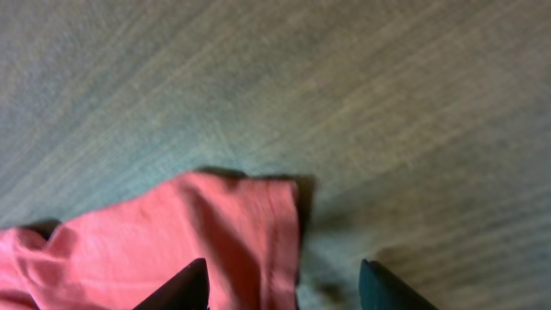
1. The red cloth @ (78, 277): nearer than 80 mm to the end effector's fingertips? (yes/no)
no
